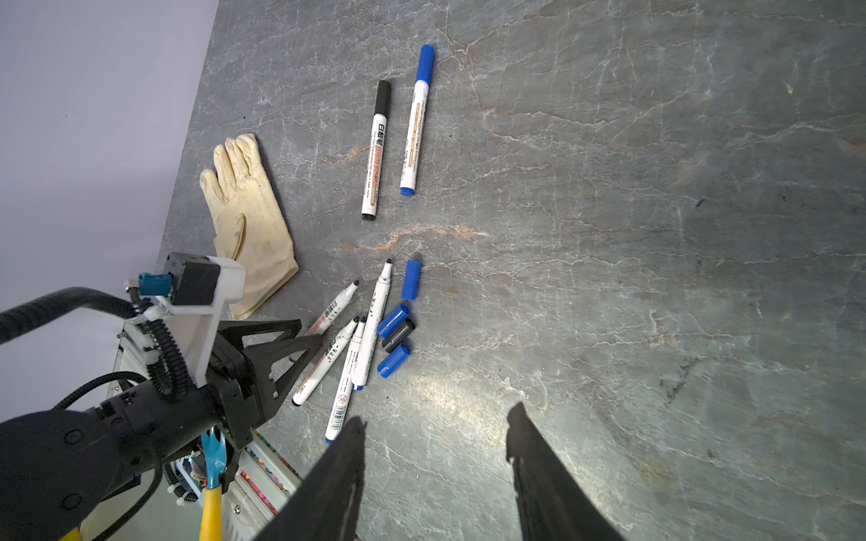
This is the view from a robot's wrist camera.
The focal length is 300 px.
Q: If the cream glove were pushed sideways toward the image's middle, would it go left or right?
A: right
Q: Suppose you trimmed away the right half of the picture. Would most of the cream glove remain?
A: yes
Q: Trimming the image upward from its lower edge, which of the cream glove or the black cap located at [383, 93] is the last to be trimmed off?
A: the black cap
